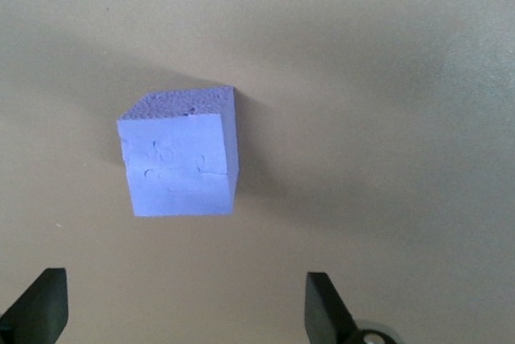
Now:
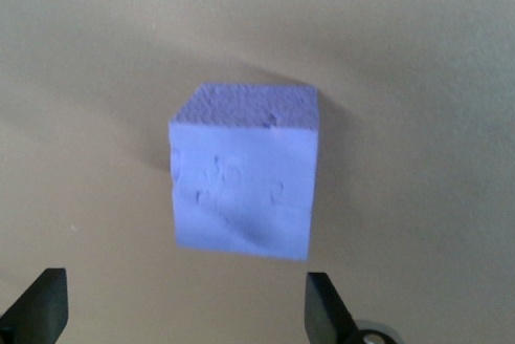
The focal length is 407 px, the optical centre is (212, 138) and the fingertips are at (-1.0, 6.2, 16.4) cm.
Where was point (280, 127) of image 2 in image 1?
[195, 114]
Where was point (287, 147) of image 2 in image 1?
[202, 128]
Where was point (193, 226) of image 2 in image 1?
[144, 197]
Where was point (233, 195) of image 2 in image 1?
[170, 169]
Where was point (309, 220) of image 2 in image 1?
[228, 182]
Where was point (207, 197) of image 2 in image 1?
[152, 174]
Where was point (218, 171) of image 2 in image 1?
[156, 152]
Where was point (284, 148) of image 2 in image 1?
[200, 129]
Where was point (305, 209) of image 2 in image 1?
[223, 173]
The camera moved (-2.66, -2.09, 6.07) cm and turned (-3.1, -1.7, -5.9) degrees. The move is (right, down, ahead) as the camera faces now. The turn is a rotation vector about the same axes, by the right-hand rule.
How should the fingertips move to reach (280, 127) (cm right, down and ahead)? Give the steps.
In image 1: (195, 114)
Lens distortion: small
Corrected for the turn = (195, 114) rotated by (3.1, 1.7, 5.9) degrees = (211, 91)
Shift in x = 211 - 280 = -69 px
Pixels from centre = 211 - 212 = -1 px
Depth = (focal length * move right - pixels from centre * move ahead) / shift = (407 * (-2.66) - (-1) * 6.07) / (-69) = (-1082.62 - (-6.07)) / (-69) = -1076.55 / (-69) = 15.6 cm
Right of the camera = (x - centre x) * depth / focal length = (280 - 212) * 15.6 / 407 = 2.6 cm
Down from the camera = (y - centre y) * depth / focal length = (127 - 138) * 15.6 / 407 = -0.4 cm
From the fingertips = (right, down, depth) - fingertips = (2.6, -0.4, 15.6) - (-1.0, 6.2, 16.4) = (3.6, -6.6, -0.8) cm
Between the fingers? no
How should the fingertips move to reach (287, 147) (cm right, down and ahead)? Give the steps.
In image 1: (202, 128)
Lens distortion: small
Corrected for the turn = (202, 128) rotated by (3.1, 1.7, 5.9) degrees = (216, 106)
Shift in x = 216 - 287 = -71 px
Pixels from centre = 216 - 212 = 4 px
Depth = (focal length * move right - pixels from centre * move ahead) / shift = (407 * (-2.66) - 4 * 6.07) / (-71) = (-1082.62 - 24.28) / (-71) = -1106.9 / (-71) = 15.6 cm
Right of the camera = (x - centre x) * depth / focal length = (287 - 212) * 15.6 / 407 = 2.9 cm
Down from the camera = (y - centre y) * depth / focal length = (147 - 138) * 15.6 / 407 = 0.3 cm
From the fingertips = (right, down, depth) - fingertips = (2.9, 0.3, 15.6) - (-1.0, 6.2, 16.4) = (3.9, -5.9, -0.8) cm
Between the fingers? no
